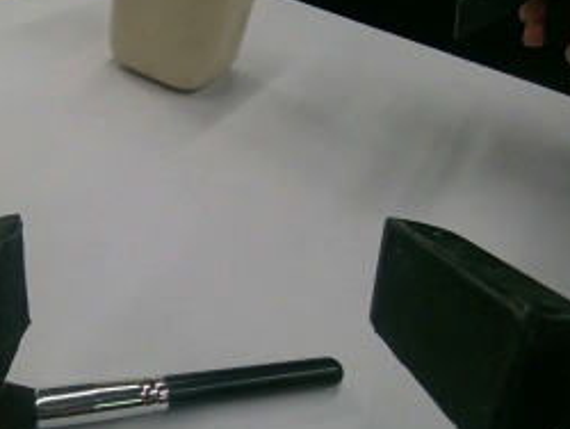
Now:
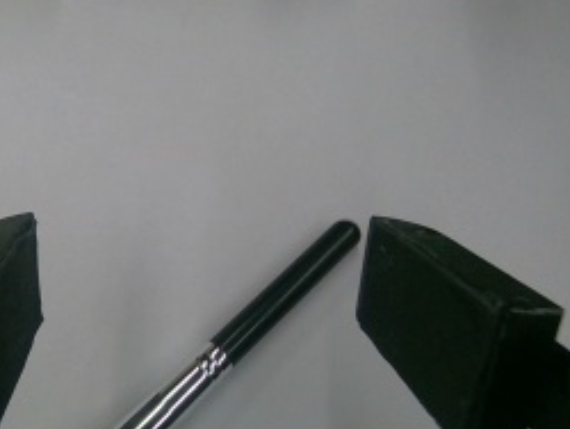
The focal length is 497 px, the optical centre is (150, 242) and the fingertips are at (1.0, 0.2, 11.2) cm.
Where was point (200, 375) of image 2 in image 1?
[137, 392]
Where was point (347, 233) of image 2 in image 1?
[328, 369]
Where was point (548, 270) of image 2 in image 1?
out of view
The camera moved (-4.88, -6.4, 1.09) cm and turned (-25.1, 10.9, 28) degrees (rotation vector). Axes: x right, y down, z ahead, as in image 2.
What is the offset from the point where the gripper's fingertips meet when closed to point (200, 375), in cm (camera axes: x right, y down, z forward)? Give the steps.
Same point in image 1: (137, 392)
Lens distortion: small
Without the rotation = (137, 392) rotated by (25.1, -10.9, -28) degrees = (64, 190)
Shift in y = 190 - 375 = -185 px
Pixels from centre = 190 - 242 = -52 px
Depth = (focal length * move down - pixels from centre * move ahead) / shift = (497 * (-6.4) - (-52) * 1.09) / (-185) = (-3180.8 - (-56.68)) / (-185) = -3124.12 / (-185) = 16.9 cm
Right of the camera = (x - centre x) * depth / focal length = (200 - 150) * 16.9 / 497 = 1.7 cm
Down from the camera = (y - centre y) * depth / focal length = (375 - 242) * 16.9 / 497 = 4.5 cm
From the fingertips = (right, down, depth) - fingertips = (1.7, 4.5, 16.9) - (1.0, 0.2, 11.2) = (0.7, 4.3, 5.7) cm
Between the fingers? no
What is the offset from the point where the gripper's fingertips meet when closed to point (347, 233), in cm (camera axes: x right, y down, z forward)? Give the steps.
Same point in image 1: (328, 369)
Lens distortion: small
Without the rotation = (328, 369) rotated by (25.1, -10.9, -28) degrees = (216, 81)
Shift in y = 81 - 233 = -152 px
Pixels from centre = 81 - 242 = -161 px
Depth = (focal length * move down - pixels from centre * move ahead) / shift = (497 * (-6.4) - (-161) * 1.09) / (-152) = (-3180.8 - (-175.49)) / (-152) = -3005.31 / (-152) = 19.8 cm
Right of the camera = (x - centre x) * depth / focal length = (347 - 150) * 19.8 / 497 = 7.8 cm
Down from the camera = (y - centre y) * depth / focal length = (233 - 242) * 19.8 / 497 = -0.4 cm
From the fingertips = (right, down, depth) - fingertips = (7.8, -0.4, 19.8) - (1.0, 0.2, 11.2) = (6.8, -0.6, 8.6) cm
Between the fingers? no
